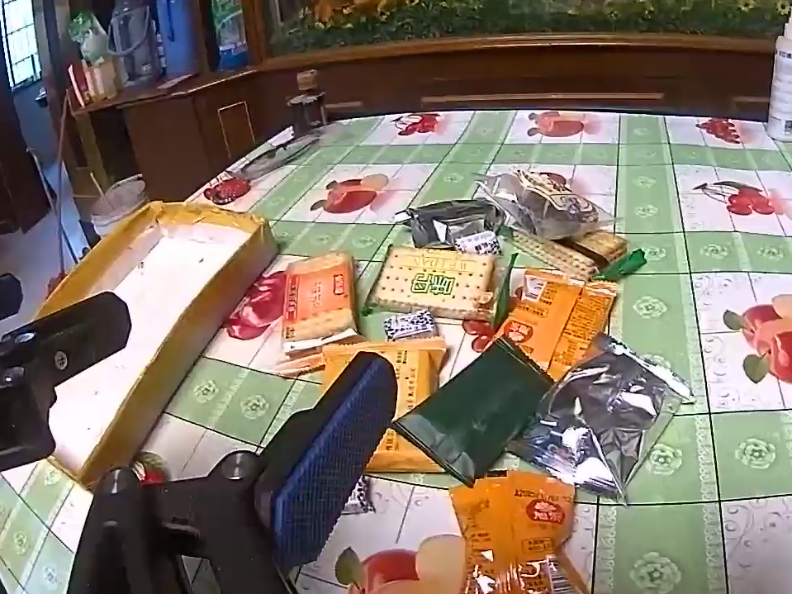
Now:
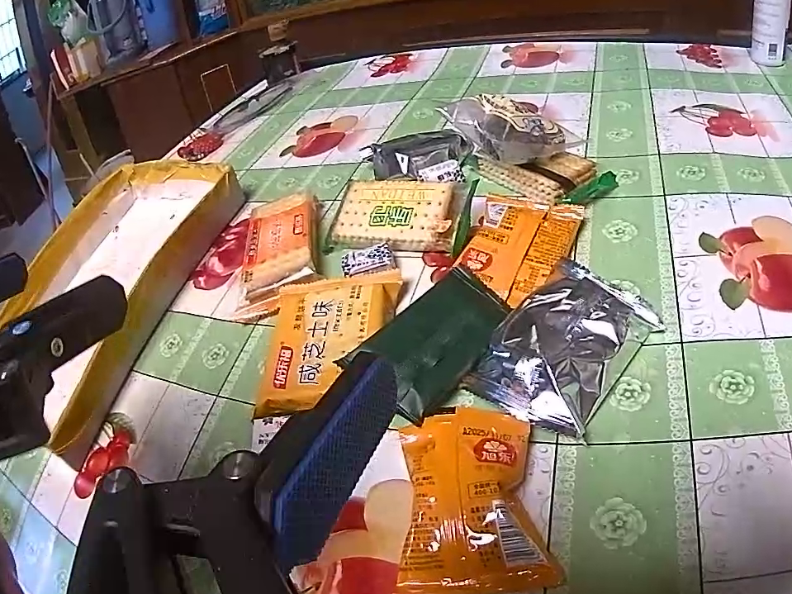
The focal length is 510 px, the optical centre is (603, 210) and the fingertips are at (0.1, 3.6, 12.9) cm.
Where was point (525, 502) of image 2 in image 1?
[571, 556]
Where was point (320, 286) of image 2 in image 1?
[363, 348]
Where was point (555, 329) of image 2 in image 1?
[597, 401]
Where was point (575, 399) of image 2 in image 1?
[616, 464]
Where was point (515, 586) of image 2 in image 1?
out of view
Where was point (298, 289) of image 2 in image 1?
[342, 349]
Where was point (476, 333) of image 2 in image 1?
[522, 402]
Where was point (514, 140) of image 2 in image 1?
[553, 217]
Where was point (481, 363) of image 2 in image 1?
[527, 429]
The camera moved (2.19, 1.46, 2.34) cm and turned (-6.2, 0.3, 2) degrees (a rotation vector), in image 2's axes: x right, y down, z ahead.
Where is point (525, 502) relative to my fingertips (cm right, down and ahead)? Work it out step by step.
In image 1: (571, 556)
Lens distortion: too large to triangulate
Depth by eye ≈ 18.8 cm
Right of the camera ≈ -3.3 cm
Down from the camera ≈ 12.3 cm
From the fingertips = (right, down, depth) - fingertips = (-3.3, 12.3, 18.8) - (0.1, 3.6, 12.9) = (-3.4, 8.7, 5.9) cm
Between the fingers? no
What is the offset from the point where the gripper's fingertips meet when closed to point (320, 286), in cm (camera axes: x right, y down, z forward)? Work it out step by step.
In image 1: (363, 348)
Lens distortion: too large to triangulate
Depth by eye ≈ 27.0 cm
Right of the camera ≈ -17.1 cm
Down from the camera ≈ 4.5 cm
From the fingertips = (right, down, depth) - fingertips = (-17.1, 4.5, 27.0) - (0.1, 3.6, 12.9) = (-17.2, 0.9, 14.1) cm
Between the fingers? no
